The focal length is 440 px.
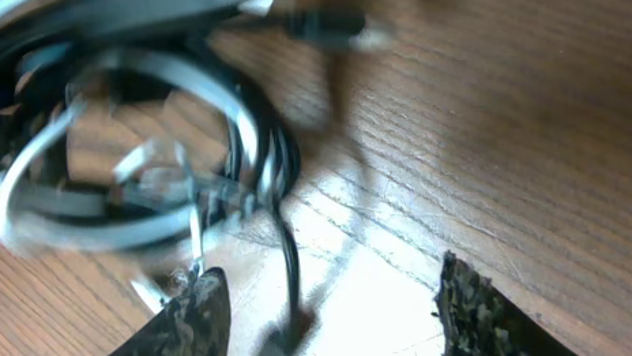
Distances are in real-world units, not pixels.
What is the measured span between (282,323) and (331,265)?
3.6 centimetres

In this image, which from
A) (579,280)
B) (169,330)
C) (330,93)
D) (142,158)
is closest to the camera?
(169,330)

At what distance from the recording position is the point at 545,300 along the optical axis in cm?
14.7

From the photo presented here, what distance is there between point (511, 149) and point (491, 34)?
0.126 feet

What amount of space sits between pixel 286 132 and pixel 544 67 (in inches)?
3.72

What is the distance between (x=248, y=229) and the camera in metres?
0.190

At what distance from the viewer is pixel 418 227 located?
16.0 cm

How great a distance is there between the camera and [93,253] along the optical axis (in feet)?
0.756

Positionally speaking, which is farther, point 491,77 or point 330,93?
point 330,93

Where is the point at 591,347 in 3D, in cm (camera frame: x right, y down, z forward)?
(8.9, 5.4, 14.3)

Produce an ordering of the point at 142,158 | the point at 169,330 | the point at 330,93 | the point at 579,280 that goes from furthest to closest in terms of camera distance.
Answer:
the point at 142,158, the point at 330,93, the point at 579,280, the point at 169,330

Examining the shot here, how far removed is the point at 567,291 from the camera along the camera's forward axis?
143 millimetres

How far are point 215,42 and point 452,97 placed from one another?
3.93 inches

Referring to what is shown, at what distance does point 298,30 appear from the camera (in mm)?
168

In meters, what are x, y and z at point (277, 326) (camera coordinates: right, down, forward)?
(-0.016, 0.062, 0.190)

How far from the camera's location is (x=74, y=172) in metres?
0.229

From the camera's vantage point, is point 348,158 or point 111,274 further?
point 111,274

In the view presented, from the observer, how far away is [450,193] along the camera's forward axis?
15.4cm

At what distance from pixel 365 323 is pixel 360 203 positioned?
0.154ft

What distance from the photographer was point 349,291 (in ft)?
0.573

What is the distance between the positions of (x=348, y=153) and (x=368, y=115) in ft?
0.054

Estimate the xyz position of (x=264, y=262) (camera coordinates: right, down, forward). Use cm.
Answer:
(-2.1, 3.5, 18.9)

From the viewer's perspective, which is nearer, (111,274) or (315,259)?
(315,259)
